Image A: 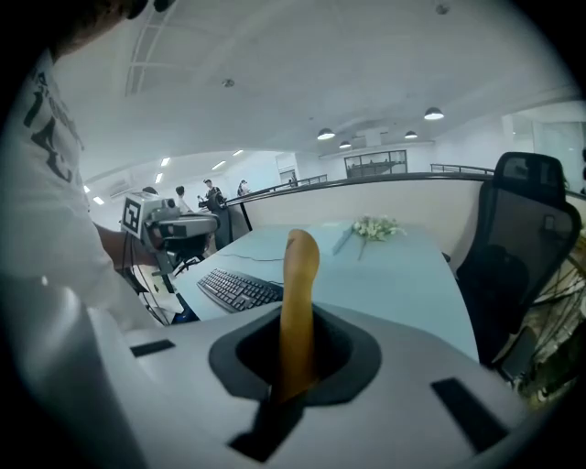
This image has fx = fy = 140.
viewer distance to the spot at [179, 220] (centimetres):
20.0
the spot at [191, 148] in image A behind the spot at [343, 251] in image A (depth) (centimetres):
158.9
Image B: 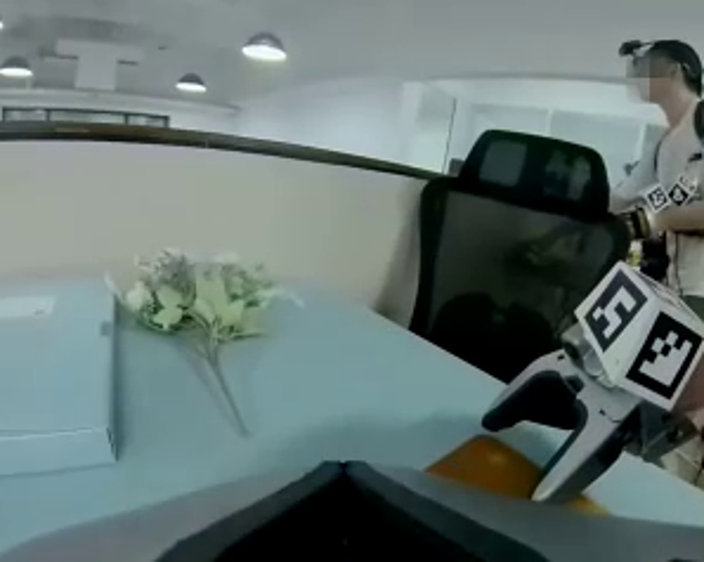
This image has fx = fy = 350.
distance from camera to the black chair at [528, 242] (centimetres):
84.1
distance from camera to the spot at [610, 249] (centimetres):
76.3
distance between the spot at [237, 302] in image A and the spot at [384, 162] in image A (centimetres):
731.4
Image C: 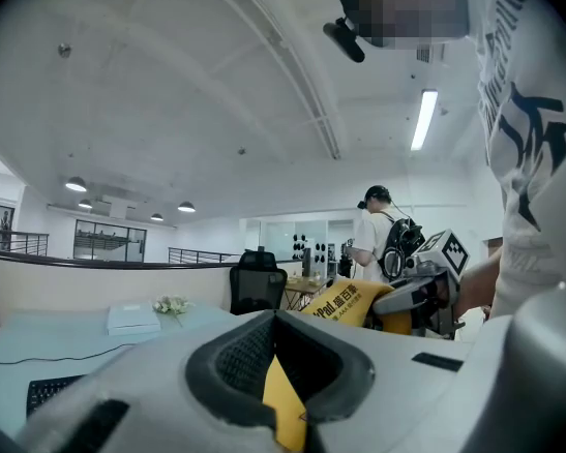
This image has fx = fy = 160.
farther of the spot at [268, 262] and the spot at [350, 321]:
spot at [268, 262]
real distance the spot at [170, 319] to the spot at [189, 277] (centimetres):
41.2
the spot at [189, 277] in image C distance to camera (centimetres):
101.8
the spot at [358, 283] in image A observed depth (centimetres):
39.7
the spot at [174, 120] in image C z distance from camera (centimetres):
238.8
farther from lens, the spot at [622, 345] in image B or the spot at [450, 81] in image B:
spot at [450, 81] in image B
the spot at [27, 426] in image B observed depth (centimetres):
18.5
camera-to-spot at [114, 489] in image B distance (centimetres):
20.2
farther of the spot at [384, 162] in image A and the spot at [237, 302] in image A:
spot at [384, 162] in image A
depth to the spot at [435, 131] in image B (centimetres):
459.2
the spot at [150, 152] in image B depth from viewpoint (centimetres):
48.1
